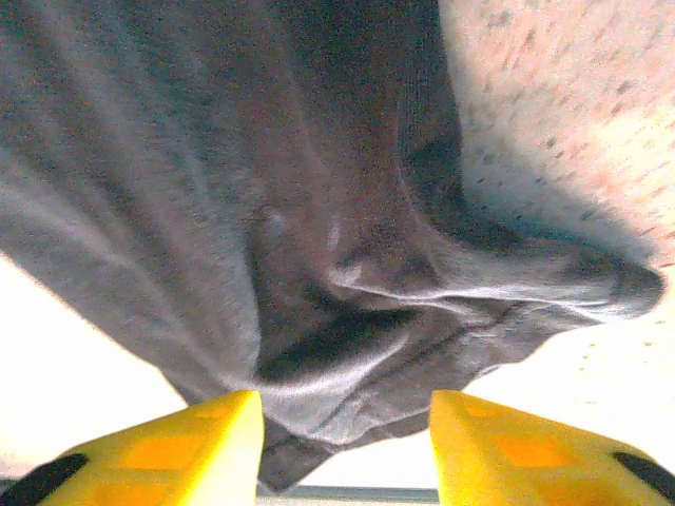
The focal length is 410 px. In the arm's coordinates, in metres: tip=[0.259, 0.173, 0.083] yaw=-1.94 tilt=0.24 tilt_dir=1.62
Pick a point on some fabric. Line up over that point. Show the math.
Fabric: pixel (230, 179)
Spot straight below the gripper: (382, 260)
Error right in the image ≈ -0.057 m
Error up in the image ≈ 0.024 m
Image right, in the arm's axes = (cos(yaw), sin(yaw)) = (cos(-1.94), sin(-1.94)) = (-0.361, -0.933)
Image up, in the arm's axes = (-sin(yaw), cos(yaw)) = (0.933, -0.361)
Move = error right * image right + error up * image up = -0.057 * (-0.361, -0.933) + 0.024 * (0.933, -0.361) = (0.043, 0.045) m
Target = tip + move = (0.259, 0.173) + (0.043, 0.045) = (0.302, 0.218) m
Length of the move = sqrt(0.043^2 + 0.045^2) = 0.062 m
Already lined up (within 0.02 m)? 0.062 >= 0.02, so no
